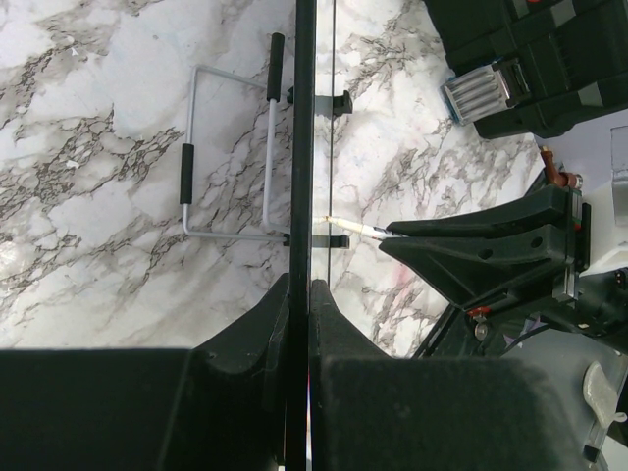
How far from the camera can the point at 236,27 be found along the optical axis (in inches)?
14.43

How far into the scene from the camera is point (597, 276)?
0.241 metres

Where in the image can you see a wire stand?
(231,157)

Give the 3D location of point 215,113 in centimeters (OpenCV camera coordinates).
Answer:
(-9.4, -11.7, 35.4)

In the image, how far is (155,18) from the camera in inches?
12.78

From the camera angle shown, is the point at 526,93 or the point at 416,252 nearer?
the point at 416,252

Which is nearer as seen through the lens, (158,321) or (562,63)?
(158,321)

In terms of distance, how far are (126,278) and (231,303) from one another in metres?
0.095

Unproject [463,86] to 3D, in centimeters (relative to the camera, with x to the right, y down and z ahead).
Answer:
(20.2, -21.1, 52.5)

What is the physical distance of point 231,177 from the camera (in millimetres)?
363

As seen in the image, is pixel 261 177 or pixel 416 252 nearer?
pixel 416 252

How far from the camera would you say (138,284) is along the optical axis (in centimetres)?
31.5

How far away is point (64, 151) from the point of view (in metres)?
0.286

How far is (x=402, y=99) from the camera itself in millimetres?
499

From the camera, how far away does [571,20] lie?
42.5 centimetres

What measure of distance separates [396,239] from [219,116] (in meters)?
0.201

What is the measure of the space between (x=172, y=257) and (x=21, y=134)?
138mm

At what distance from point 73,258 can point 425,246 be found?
0.264 m
